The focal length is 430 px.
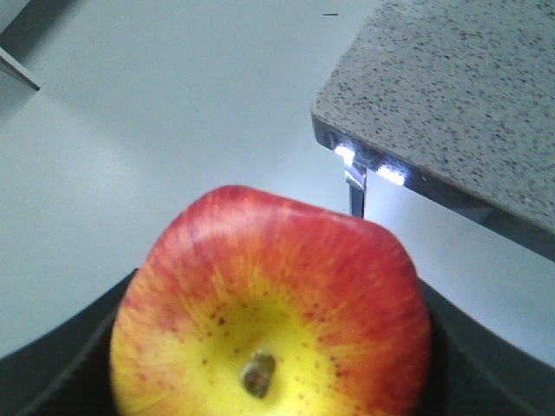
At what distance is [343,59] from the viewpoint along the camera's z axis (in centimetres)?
24.9

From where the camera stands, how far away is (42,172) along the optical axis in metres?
1.316

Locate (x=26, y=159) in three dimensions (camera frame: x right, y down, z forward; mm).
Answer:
(-772, -102, 1341)

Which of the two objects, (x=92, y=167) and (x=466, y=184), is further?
(x=92, y=167)

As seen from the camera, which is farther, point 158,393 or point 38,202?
point 38,202

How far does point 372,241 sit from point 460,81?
0.181 metres

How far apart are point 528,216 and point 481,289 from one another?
0.829m

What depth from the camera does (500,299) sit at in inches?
34.61

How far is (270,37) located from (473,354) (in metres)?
1.411

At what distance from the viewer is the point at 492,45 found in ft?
0.785

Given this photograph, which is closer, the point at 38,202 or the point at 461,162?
the point at 461,162

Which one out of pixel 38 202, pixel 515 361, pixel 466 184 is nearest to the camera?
pixel 515 361

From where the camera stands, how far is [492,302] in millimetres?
822

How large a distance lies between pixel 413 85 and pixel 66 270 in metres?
1.189

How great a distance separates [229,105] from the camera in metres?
1.315

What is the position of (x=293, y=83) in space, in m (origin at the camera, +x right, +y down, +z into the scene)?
(0.055, -0.336, 1.317)

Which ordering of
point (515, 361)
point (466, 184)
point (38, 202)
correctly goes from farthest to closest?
point (38, 202) > point (466, 184) > point (515, 361)

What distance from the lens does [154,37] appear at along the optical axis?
1438 millimetres

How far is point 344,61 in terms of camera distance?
0.818ft

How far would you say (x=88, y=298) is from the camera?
1.158 metres

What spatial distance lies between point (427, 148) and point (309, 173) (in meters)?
0.973

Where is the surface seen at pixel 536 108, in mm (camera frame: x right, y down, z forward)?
(134, -43, 223)

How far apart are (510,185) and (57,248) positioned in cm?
125.5
